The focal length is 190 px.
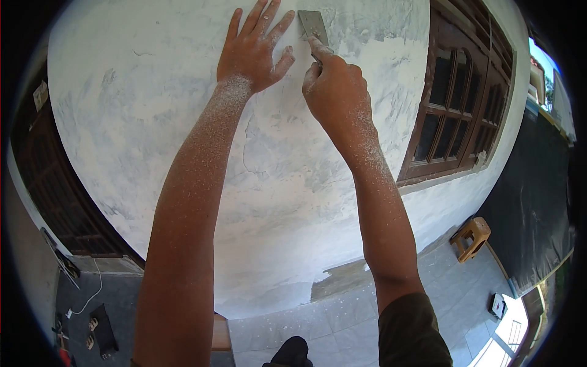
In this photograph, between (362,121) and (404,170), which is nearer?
(362,121)

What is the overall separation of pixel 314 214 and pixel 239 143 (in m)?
0.301

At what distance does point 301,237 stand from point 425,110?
568 millimetres

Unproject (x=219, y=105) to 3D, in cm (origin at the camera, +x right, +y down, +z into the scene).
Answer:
(-9.2, -10.3, 20.5)

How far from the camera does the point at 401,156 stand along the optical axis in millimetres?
471

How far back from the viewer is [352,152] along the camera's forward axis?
0.596 ft

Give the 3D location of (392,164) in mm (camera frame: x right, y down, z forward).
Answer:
(283, -67, 481)

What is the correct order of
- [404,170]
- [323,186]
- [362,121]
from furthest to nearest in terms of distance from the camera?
[404,170], [323,186], [362,121]

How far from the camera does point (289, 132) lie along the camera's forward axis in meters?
0.352

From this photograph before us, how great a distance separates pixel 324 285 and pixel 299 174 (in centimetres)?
93.4

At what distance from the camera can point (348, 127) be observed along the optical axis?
0.175 m

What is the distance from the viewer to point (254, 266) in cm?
67.2

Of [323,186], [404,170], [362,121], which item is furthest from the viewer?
[404,170]

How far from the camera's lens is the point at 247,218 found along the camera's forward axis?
479 mm

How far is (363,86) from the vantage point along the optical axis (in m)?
0.184

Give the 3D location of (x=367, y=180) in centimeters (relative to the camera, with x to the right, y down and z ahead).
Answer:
(8.0, -0.8, 19.1)

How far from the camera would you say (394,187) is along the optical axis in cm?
20.2

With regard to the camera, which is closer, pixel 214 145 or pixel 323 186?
pixel 214 145

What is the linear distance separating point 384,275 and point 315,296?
3.830ft

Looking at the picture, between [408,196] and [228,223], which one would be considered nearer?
[228,223]

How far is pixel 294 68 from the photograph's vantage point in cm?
27.5

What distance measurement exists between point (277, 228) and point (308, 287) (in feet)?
2.280

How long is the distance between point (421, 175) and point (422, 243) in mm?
931
